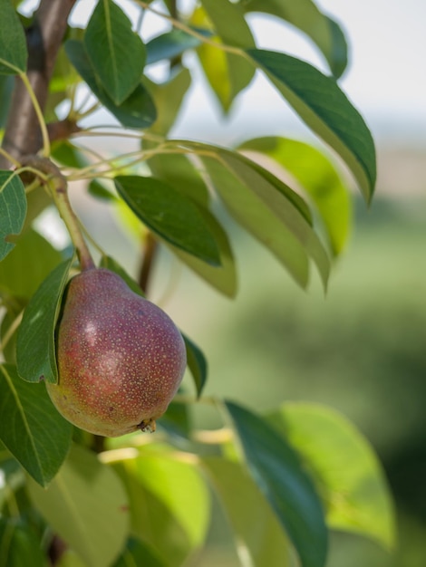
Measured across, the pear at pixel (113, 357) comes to 71 mm.
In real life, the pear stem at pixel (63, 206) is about 57 mm long.
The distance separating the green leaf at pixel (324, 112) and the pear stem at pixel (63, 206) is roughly 137 mm.
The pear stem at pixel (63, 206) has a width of 6 mm.
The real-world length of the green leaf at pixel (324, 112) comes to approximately 85 mm.
